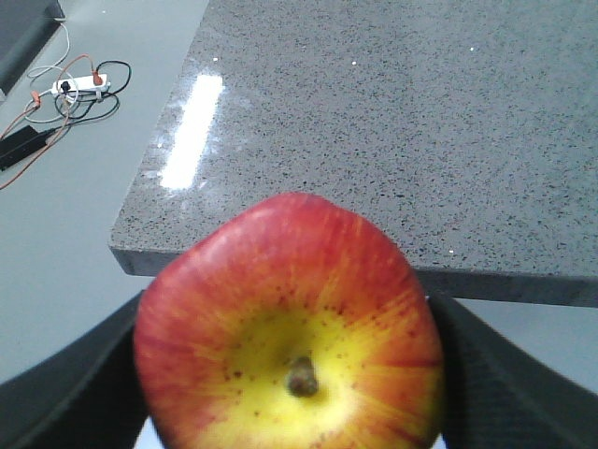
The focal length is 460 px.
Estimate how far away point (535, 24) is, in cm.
51.7
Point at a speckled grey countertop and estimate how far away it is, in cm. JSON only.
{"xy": [392, 123], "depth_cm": 42.2}
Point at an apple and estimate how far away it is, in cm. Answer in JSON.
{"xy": [291, 327], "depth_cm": 9.3}
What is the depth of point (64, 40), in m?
2.153
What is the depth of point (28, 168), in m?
1.622
